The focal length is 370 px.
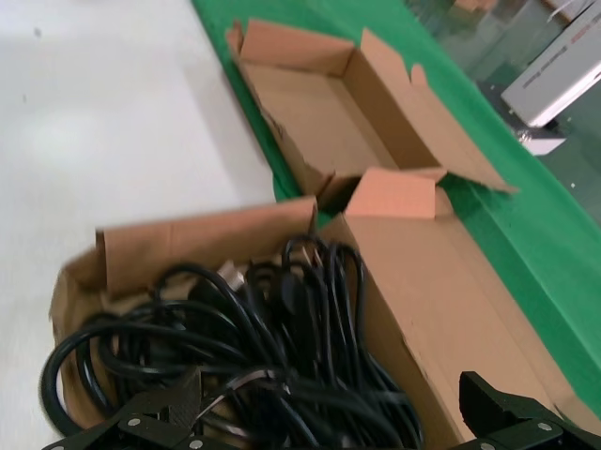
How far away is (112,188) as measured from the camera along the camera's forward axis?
309 millimetres

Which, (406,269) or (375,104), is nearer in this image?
(406,269)

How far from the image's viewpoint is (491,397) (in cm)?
12.2

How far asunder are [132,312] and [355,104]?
1.404 feet

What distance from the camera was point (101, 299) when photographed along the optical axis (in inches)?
9.74

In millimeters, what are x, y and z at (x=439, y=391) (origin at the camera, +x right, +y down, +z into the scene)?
(102, 123, 272)

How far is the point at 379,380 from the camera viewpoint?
0.268m

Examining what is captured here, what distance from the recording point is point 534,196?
23.81 inches

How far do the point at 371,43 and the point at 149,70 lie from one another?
0.340m

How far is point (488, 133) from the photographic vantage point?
68.5 centimetres

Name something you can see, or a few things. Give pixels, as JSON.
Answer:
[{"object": "cords", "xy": [254, 356]}]

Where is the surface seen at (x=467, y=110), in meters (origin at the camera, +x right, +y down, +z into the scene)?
(0.318, -0.227, 0.707)

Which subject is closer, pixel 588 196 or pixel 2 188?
pixel 2 188

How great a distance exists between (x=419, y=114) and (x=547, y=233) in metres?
0.266

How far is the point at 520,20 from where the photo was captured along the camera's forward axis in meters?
4.911

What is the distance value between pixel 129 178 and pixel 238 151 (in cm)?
11.8

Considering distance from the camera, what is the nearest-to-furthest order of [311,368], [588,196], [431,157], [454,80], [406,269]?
[311,368] → [406,269] → [431,157] → [454,80] → [588,196]

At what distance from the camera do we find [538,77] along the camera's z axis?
2.115 metres
